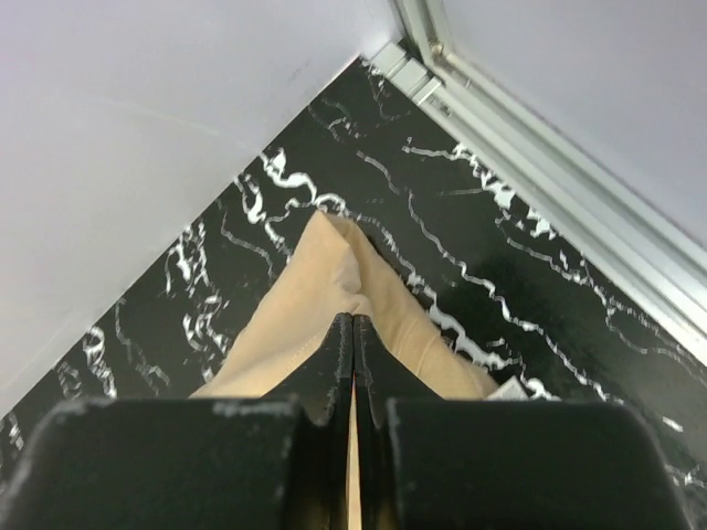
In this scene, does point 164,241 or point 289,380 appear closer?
point 289,380

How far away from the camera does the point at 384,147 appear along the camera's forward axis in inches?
13.76

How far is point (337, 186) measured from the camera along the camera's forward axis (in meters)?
0.358

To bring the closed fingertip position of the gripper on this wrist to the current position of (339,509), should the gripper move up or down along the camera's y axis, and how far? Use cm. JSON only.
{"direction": "down", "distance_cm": 1.9}

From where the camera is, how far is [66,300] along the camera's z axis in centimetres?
38.7

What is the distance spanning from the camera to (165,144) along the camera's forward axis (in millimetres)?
330

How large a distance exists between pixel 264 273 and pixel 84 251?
0.494ft

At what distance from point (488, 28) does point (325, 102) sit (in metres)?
0.146

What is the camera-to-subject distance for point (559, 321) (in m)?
0.278

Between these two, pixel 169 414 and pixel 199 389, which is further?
pixel 199 389

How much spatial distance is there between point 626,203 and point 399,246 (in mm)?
154

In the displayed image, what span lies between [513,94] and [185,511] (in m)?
0.369

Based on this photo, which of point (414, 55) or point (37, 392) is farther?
point (37, 392)

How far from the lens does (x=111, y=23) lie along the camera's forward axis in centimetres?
24.8

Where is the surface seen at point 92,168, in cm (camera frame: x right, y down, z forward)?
(-19.1, -7.3, 30.7)

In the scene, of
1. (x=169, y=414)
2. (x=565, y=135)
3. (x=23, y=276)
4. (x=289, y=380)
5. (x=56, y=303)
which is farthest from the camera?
(x=56, y=303)

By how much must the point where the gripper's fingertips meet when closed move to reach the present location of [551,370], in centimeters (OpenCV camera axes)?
(12.5, 4.5, 12.5)

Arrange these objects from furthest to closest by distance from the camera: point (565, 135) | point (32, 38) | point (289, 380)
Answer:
point (565, 135)
point (32, 38)
point (289, 380)

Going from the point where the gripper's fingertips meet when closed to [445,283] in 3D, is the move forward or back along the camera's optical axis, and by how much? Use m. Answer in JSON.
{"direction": "forward", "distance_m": 0.161}

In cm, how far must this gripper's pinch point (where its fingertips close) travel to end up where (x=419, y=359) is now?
12.7

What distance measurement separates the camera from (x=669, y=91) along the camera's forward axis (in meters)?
0.207

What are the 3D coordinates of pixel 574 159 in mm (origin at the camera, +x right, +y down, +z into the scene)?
(152, -77, 301)

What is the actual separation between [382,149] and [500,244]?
123mm

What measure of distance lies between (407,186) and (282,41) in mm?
144

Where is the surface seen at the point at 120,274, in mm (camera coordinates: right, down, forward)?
(-223, 4, 405)

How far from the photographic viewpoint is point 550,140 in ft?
1.026

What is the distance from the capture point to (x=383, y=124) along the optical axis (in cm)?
35.4
